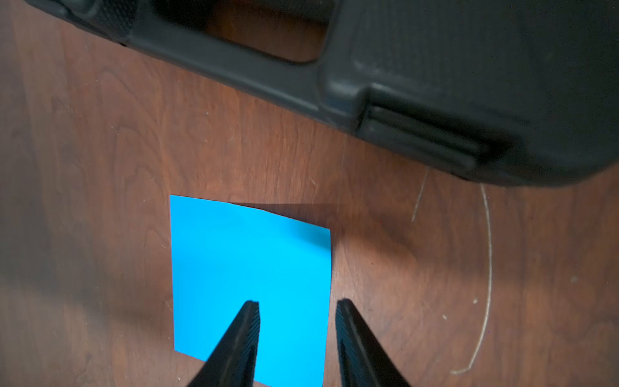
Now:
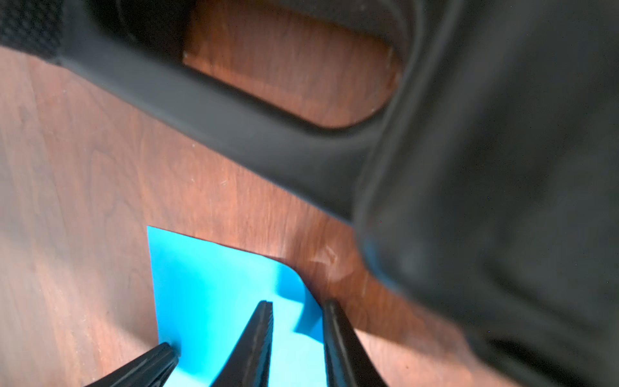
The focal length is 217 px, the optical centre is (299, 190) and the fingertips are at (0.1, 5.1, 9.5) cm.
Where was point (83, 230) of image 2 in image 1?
[104, 199]
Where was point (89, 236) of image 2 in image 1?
[109, 204]
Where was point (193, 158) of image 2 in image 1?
[207, 123]
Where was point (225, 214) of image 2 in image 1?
[232, 165]
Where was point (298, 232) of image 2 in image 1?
[288, 170]
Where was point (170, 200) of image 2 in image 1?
[186, 160]
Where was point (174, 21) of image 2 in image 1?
[200, 14]
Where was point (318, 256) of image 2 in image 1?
[304, 187]
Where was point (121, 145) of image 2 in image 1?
[146, 120]
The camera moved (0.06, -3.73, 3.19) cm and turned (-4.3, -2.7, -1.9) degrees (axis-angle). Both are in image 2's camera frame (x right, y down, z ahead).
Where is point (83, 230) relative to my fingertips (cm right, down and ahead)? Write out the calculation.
In image 1: (104, 199)
Lens distortion: small
Without the rotation = (104, 199) rotated by (4.3, 2.7, 1.9) degrees = (122, 177)
Shift in y = 177 - 230 = -53 px
Pixels from centre = 177 - 190 = -13 px
Depth = (focal length × move down - pixels from centre × move ahead) / shift = (217 × (-3.73) - (-13) × 3.19) / (-53) = (-809.41 - (-41.47)) / (-53) = -767.94 / (-53) = 14.5 cm
Right of the camera ≈ -14.5 cm
Down from the camera ≈ 2.5 cm
From the fingertips = (right, down, depth) - fingertips = (-14.5, 2.5, 14.5) - (0.1, 5.1, 9.5) = (-14.6, -2.6, 5.0) cm
Is that point where the fingertips would close? no
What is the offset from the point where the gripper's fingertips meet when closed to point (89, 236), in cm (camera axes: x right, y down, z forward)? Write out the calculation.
In image 1: (109, 204)
Lens distortion: small
Without the rotation = (109, 204) rotated by (4.3, 2.7, 1.9) degrees = (126, 182)
Shift in y = 182 - 236 = -54 px
Pixels from centre = 182 - 190 = -8 px
Depth = (focal length × move down - pixels from centre × move ahead) / shift = (217 × (-3.73) - (-8) × 3.19) / (-54) = (-809.41 - (-25.52)) / (-54) = -783.89 / (-54) = 14.5 cm
Right of the camera ≈ -14.1 cm
Down from the camera ≈ 2.9 cm
From the fingertips = (right, down, depth) - fingertips = (-14.1, 2.9, 14.5) - (0.1, 5.1, 9.5) = (-14.2, -2.2, 5.0) cm
Is that point where the fingertips would close? no
